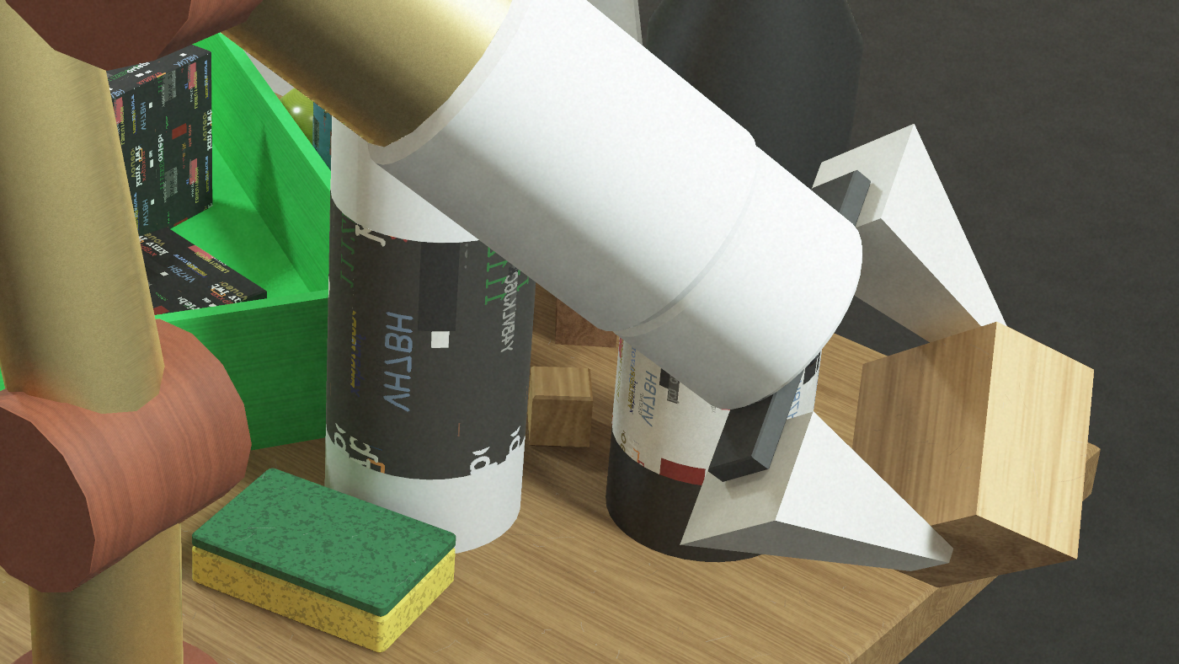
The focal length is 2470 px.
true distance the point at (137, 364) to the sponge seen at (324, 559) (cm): 20.7
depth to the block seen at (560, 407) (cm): 114.3
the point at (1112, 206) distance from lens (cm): 340.3
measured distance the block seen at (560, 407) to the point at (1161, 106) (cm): 272.4
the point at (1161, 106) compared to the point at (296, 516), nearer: point at (296, 516)
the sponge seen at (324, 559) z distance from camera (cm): 102.5
